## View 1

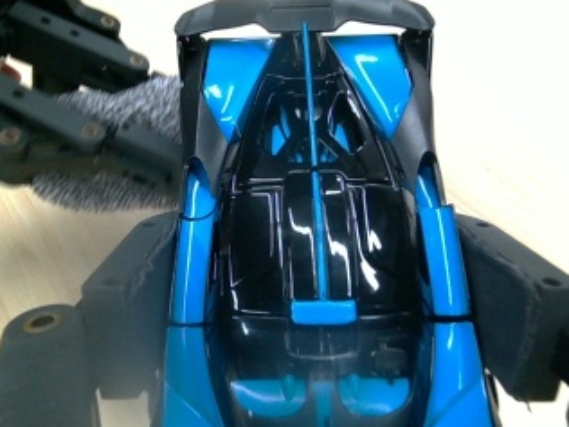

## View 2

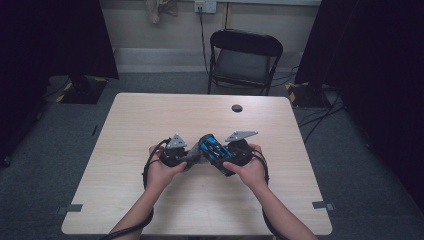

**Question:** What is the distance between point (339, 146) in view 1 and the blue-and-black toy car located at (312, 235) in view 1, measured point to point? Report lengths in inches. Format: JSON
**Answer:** {"answer_in": 0.8}

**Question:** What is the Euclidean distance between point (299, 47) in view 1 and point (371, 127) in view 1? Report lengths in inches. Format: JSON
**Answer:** {"answer_in": 1.0}

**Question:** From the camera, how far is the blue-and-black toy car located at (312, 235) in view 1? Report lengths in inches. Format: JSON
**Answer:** {"answer_in": 3.2}

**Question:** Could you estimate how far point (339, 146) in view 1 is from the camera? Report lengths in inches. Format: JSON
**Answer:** {"answer_in": 3.4}

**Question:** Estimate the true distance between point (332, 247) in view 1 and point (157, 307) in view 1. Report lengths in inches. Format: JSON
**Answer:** {"answer_in": 1.4}

